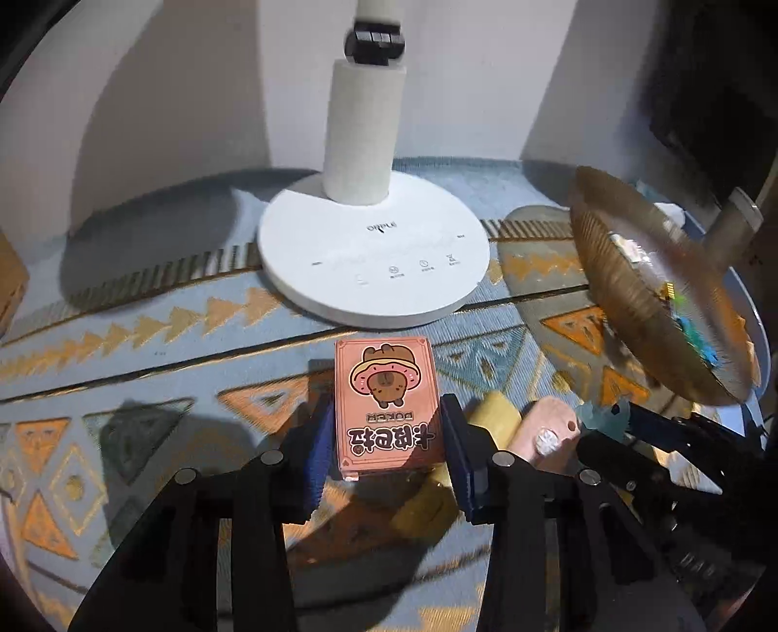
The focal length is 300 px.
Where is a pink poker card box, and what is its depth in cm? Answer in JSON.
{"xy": [387, 422], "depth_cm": 10.7}
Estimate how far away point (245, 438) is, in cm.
11.8
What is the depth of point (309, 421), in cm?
9.8
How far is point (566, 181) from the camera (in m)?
0.313
